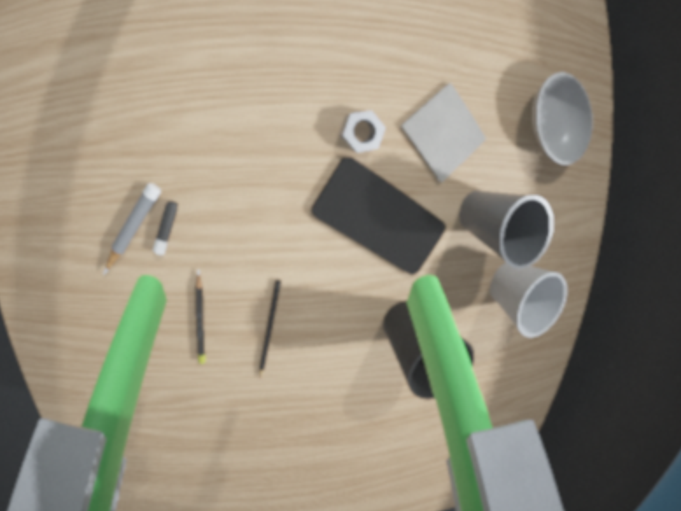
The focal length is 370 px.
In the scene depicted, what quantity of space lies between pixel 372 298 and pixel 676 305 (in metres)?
0.536

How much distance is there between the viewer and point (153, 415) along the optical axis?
42.7 cm

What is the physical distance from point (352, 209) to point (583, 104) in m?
0.358

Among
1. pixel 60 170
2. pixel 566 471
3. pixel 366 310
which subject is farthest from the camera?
pixel 566 471

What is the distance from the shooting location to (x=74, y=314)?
14.02 inches

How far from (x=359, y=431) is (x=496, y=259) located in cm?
31.0

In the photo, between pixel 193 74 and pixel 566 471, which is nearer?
pixel 193 74

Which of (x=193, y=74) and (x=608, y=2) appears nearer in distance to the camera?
(x=193, y=74)

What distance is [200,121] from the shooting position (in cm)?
32.8

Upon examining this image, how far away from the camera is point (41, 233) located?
31.6 centimetres

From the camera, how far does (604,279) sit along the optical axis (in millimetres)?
614

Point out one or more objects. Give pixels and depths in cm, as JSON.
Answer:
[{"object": "marker", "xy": [132, 223], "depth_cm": 32.8}, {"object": "nut", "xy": [372, 137], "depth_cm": 36.5}, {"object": "phone", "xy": [379, 216], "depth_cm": 39.9}, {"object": "tile", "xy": [443, 132], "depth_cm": 38.8}, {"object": "pencil", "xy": [200, 319], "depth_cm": 38.7}, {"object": "cup", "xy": [410, 349], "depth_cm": 36.5}]

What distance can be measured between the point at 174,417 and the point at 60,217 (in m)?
0.297

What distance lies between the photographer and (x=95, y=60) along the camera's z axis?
0.276 metres

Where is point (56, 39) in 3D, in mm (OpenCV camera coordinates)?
(-287, -222, 254)

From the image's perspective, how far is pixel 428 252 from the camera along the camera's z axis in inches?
16.91

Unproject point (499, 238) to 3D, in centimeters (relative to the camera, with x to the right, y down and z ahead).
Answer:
(15.7, -1.3, 34.3)

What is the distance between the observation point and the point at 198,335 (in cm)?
39.3
